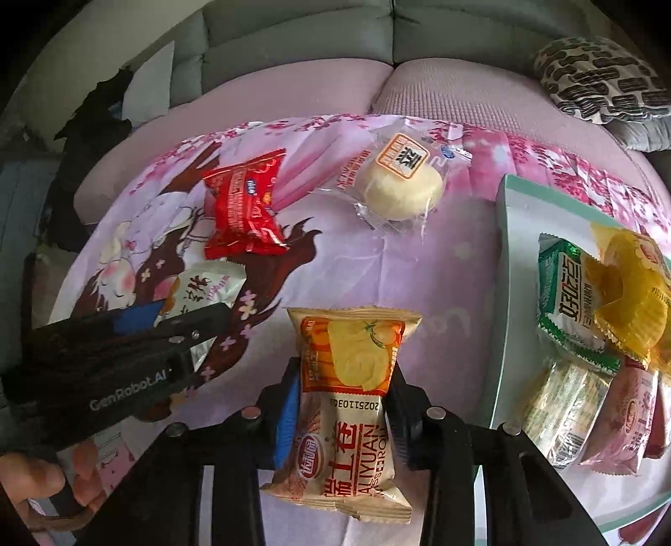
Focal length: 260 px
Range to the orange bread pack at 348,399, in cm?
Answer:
8.4
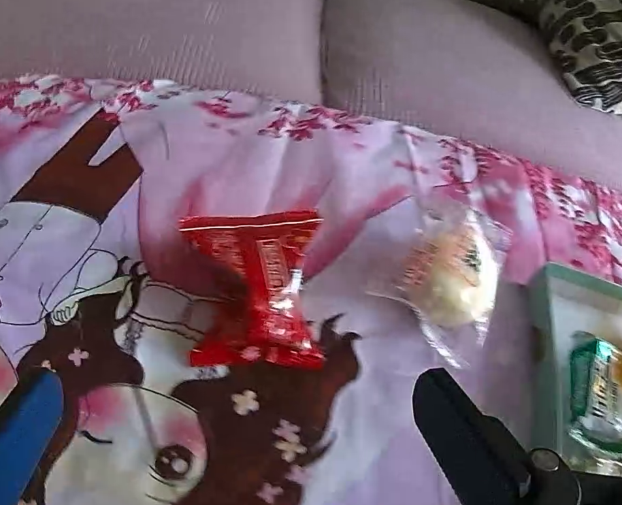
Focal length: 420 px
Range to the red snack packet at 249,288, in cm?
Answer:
19.4
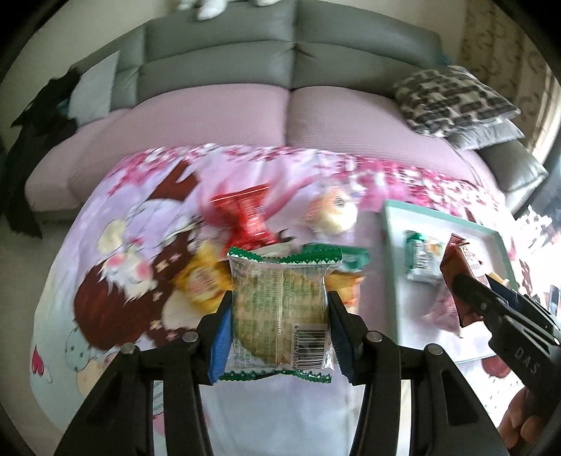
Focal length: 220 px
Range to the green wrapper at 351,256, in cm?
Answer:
22.3
